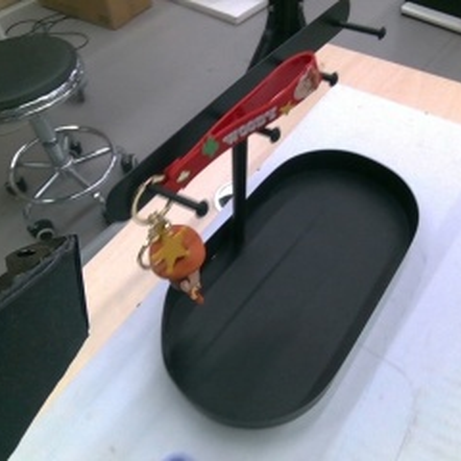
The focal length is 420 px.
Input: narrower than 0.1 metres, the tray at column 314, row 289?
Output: no
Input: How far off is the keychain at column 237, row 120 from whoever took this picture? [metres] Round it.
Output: 0.22 metres, roughly.
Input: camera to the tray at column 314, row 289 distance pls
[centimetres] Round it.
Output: Estimated at 38 centimetres.
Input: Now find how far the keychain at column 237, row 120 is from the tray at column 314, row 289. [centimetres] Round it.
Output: I'd say 21 centimetres.
